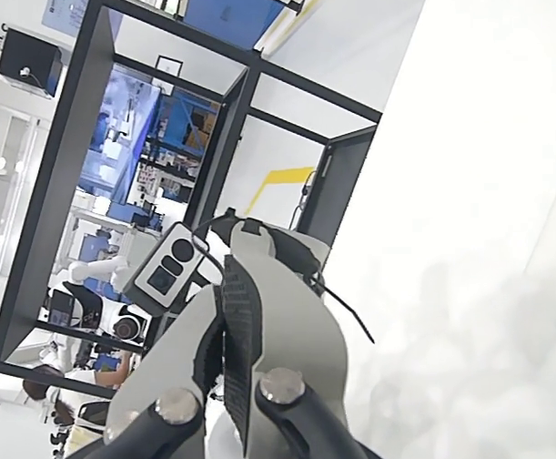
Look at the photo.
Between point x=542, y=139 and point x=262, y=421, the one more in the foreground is point x=262, y=421.
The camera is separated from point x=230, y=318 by 0.114 m.
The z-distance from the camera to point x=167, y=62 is 3.656 m.
